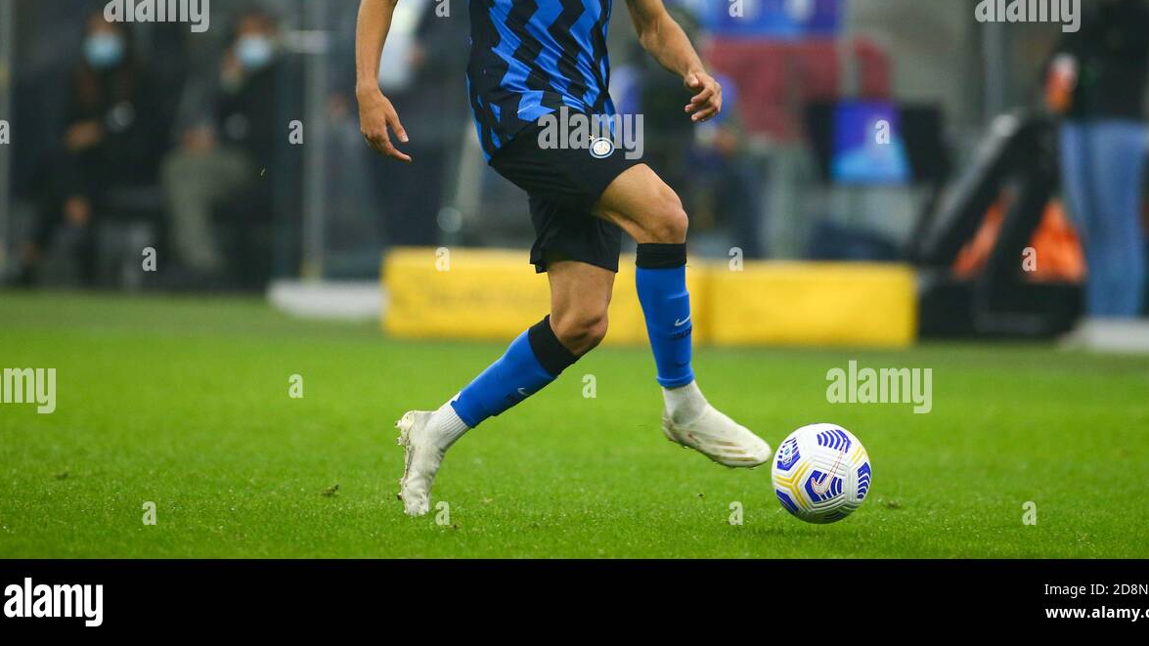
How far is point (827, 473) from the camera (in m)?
5.785
